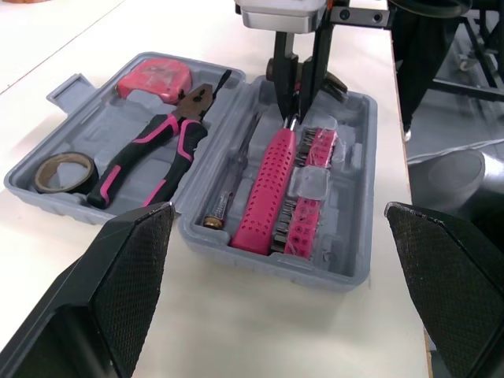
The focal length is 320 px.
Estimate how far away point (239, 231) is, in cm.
19.9
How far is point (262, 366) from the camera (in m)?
0.165
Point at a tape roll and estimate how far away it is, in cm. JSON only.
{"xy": [61, 172], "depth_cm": 22.9}
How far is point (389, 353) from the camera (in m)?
0.174
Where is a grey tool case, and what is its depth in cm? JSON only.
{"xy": [356, 266], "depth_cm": 18.6}
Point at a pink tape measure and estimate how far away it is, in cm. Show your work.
Position in the image: (157, 79)
Opposite edges: (125, 75), (191, 84)
Apparent size = √((191 − 125)² + (84 − 75)²) = 67 px
Physical size ≈ 6.3 cm
Depth = focal length × physical size ÷ apparent size = 320 × 6.3 ÷ 67 = 30.1 cm
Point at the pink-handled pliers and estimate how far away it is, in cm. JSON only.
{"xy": [140, 154], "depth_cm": 24.2}
